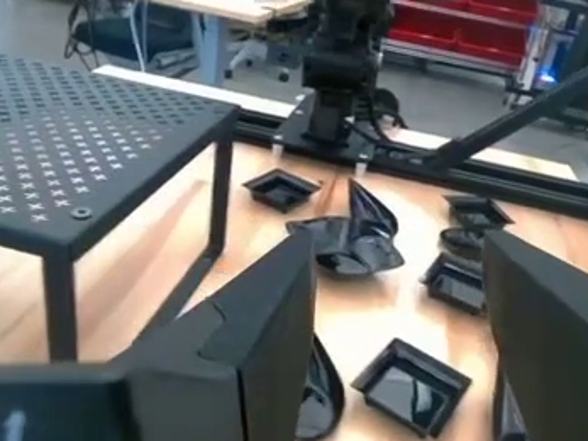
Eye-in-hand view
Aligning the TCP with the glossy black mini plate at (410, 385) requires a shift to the right.
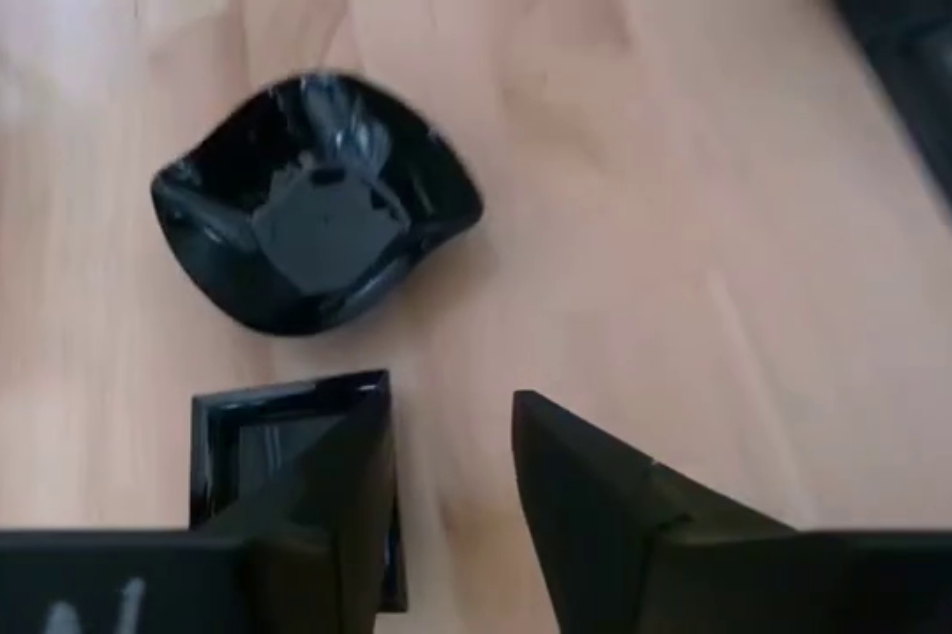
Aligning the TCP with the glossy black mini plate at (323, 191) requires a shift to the left.
